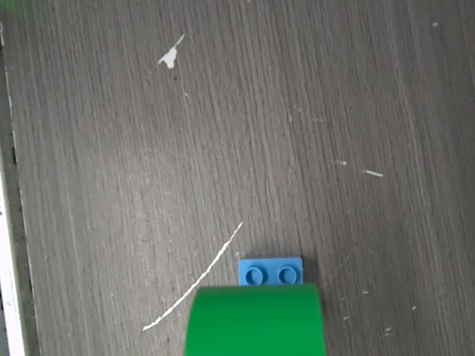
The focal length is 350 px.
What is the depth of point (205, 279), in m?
0.19
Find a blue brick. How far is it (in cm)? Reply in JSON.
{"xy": [263, 272], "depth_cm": 17.0}
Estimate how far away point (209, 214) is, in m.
0.19
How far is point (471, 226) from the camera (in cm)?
18.1
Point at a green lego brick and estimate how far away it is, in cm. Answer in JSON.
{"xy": [255, 354], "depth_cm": 7.7}
